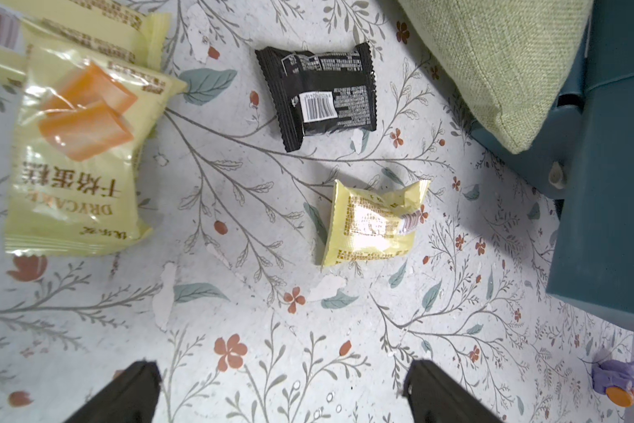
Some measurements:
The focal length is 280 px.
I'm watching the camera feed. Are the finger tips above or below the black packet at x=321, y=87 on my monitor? The finger tips appear below the black packet at x=321, y=87 in the photo.
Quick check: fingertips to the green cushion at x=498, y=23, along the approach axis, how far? Looks like 11.6 centimetres.
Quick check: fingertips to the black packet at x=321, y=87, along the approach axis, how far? Looks like 10.9 centimetres.
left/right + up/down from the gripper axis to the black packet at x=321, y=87 To center the black packet at x=321, y=87 on the tool axis, the gripper moves 1.8 centimetres to the right and 7.8 centimetres up.
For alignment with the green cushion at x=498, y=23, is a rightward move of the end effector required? Yes
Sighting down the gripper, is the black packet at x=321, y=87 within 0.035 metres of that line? No
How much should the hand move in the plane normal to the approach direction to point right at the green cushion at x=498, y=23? You'd move 11.3 centimetres to the right and 10.8 centimetres up.
